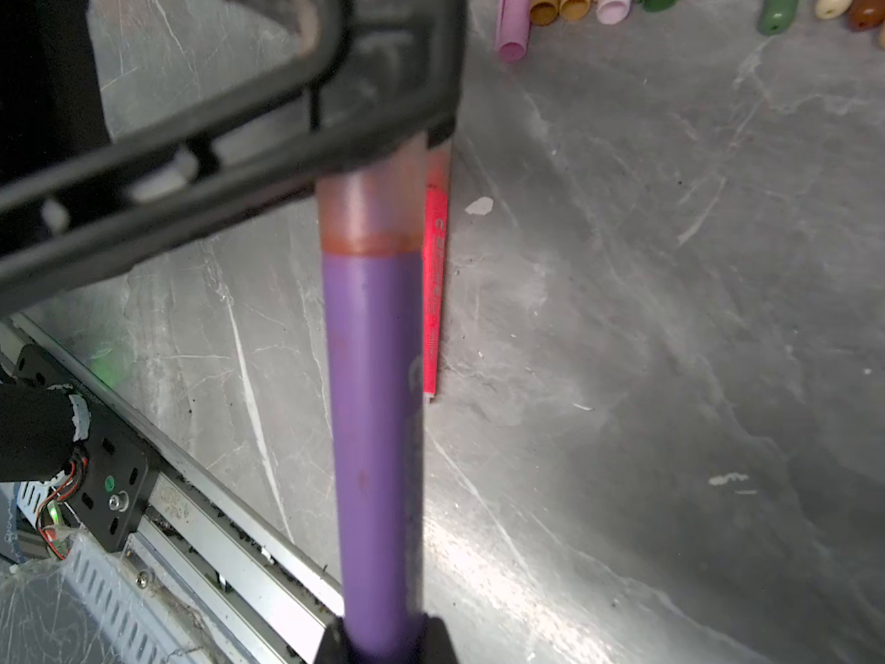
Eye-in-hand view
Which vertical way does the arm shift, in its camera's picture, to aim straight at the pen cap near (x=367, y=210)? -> Up.
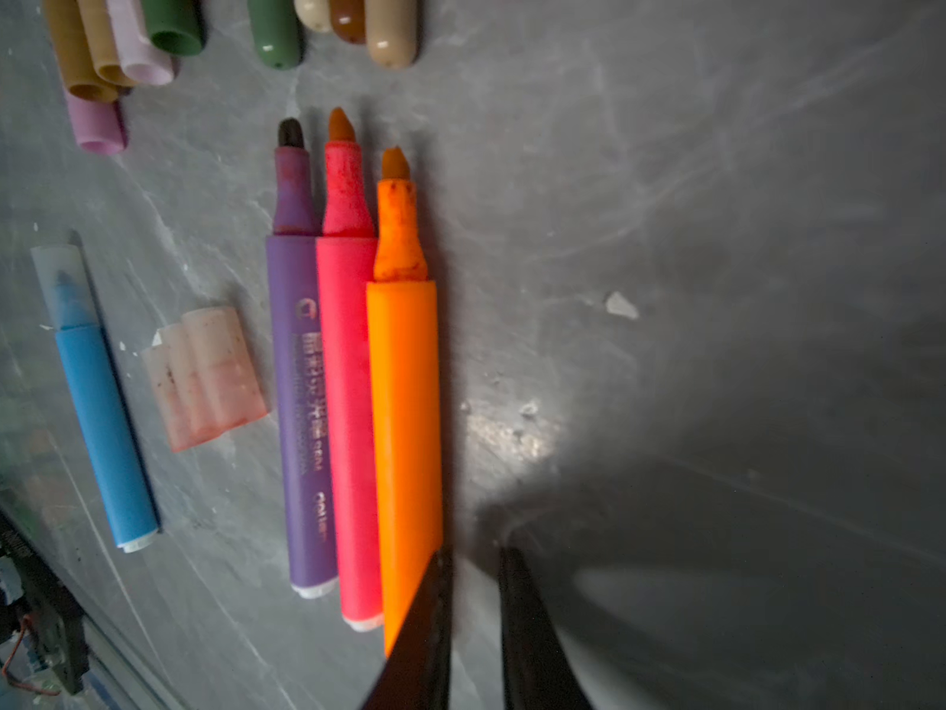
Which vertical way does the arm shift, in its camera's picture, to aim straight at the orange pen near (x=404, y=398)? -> Up.
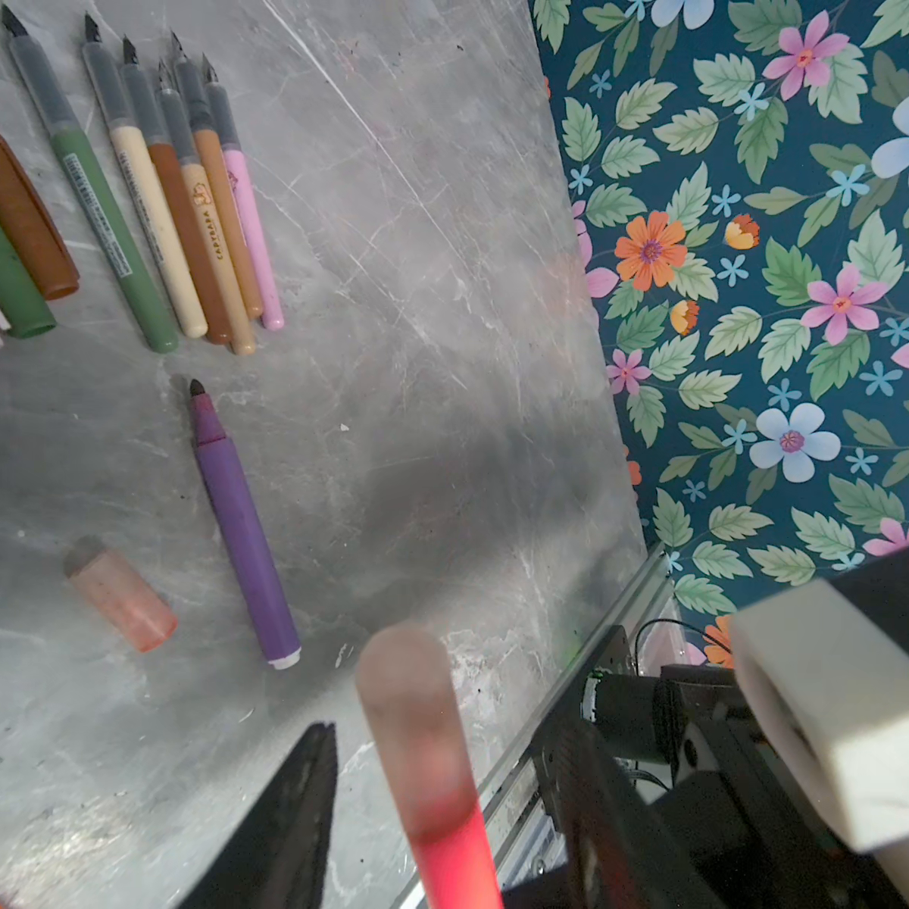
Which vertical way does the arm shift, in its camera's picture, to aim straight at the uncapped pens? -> Up.
